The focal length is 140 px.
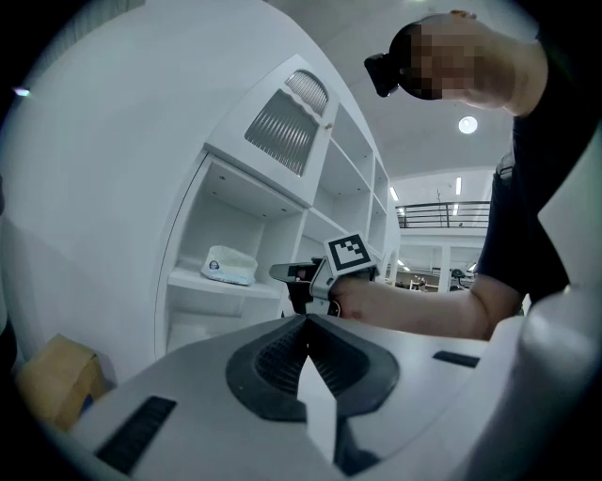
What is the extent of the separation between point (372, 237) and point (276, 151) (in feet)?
2.75

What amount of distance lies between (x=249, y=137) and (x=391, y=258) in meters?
2.17

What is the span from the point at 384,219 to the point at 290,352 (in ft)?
3.38

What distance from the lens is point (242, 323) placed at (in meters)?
0.47

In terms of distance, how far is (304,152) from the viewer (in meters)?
0.38

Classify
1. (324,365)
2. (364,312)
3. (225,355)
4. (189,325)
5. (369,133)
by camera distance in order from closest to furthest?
(225,355)
(324,365)
(364,312)
(189,325)
(369,133)

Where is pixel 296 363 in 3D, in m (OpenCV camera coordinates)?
(-0.004, 0.089, 0.085)

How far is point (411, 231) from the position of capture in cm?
355.0

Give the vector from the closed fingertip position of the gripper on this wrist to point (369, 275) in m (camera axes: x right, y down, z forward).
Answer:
(0.099, 0.002, 0.102)

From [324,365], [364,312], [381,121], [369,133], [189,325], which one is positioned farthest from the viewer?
[381,121]

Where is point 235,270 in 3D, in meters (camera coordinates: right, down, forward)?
(-0.155, 0.066, 0.309)

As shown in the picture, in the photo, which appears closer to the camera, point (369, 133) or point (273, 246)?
point (273, 246)

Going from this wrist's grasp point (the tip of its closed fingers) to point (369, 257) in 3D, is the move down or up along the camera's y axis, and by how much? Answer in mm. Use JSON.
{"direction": "up", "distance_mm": 30}

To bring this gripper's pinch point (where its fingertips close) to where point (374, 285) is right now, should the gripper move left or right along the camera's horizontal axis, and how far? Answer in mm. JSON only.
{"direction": "right", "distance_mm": 97}

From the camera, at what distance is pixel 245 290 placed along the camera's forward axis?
292 millimetres

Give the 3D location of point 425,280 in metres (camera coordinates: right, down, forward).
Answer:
(4.747, 1.504, 4.370)

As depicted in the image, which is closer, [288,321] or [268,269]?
[288,321]

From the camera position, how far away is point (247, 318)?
0.45 meters

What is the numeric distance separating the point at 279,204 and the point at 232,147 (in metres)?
0.18

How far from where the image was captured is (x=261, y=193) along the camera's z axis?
1.120 ft

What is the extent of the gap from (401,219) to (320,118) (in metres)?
5.32

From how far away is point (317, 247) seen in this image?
800 millimetres

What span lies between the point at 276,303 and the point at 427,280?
6428 millimetres

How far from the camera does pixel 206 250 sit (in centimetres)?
42.4

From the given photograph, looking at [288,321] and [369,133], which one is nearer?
[288,321]

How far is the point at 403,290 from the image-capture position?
0.565ft

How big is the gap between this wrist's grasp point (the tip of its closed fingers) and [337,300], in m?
0.11
